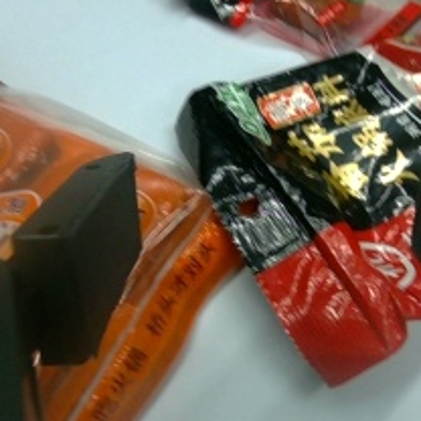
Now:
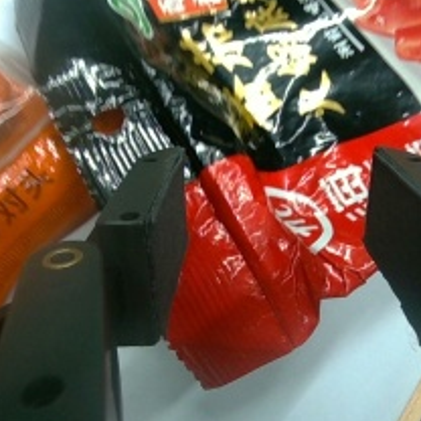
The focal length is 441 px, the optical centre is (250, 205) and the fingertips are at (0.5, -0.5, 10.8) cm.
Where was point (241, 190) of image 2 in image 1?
[343, 246]
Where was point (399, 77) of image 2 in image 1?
out of view
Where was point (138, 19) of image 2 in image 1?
[260, 132]
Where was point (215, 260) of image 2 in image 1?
[330, 297]
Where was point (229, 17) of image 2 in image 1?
[323, 118]
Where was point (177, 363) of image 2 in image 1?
[309, 369]
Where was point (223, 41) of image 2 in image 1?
[320, 136]
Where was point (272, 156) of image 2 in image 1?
[364, 219]
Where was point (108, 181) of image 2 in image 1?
[252, 248]
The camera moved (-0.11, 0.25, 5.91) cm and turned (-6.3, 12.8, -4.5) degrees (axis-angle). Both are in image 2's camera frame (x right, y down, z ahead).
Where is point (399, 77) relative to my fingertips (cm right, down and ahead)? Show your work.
Match in image 1: out of view, so can't triangulate
Estimated depth ≈ 17.2 cm
Right of the camera = (x - centre x) × depth / focal length = (399 - 250) × 17.2 / 441 = 5.8 cm
Down from the camera = (y - centre y) × depth / focal length = (77 - 205) × 17.2 / 441 = -5.0 cm
Offset = (right, down, depth) - fingertips = (5.8, -5.0, 17.2) - (0.5, -0.5, 10.8) = (5.3, -4.5, 6.4) cm
Would the fingertips close on that exact spot? no
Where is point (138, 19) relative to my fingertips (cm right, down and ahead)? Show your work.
Match in image 1: (260, 132)
Lens distortion: small
With the camera's turn undone = (260, 132) rotated by (6.3, -12.8, 4.5) degrees = (167, 76)
Shift in y = 76 - 19 = 57 px
Pixels from centre = 76 - 205 = -129 px
Depth = (focal length × move down - pixels from centre × move ahead) / shift = (441 × 0.25 - (-129) × 5.91) / 57 = (110.25 - (-762.39)) / 57 = 872.64 / 57 = 15.3 cm
Right of the camera = (x - centre x) × depth / focal length = (138 - 250) × 15.3 / 441 = -3.9 cm
Down from the camera = (y - centre y) × depth / focal length = (19 - 205) × 15.3 / 441 = -6.5 cm
Offset = (right, down, depth) - fingertips = (-3.9, -6.5, 15.3) - (0.5, -0.5, 10.8) = (-4.4, -6.0, 4.5) cm
Would the fingertips close on that exact spot? no
